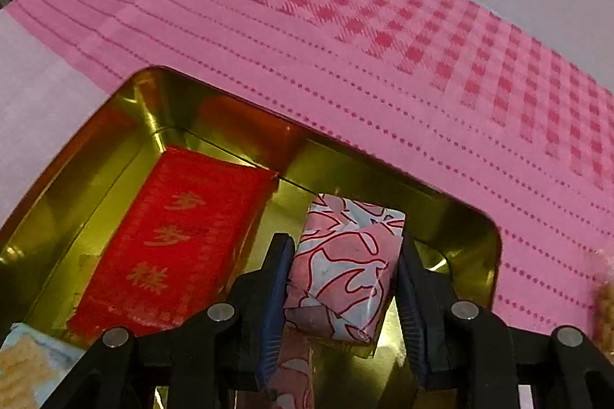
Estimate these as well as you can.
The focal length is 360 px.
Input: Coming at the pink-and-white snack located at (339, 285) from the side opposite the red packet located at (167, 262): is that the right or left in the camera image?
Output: right
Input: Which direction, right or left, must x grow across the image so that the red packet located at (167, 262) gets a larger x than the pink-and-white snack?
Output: left
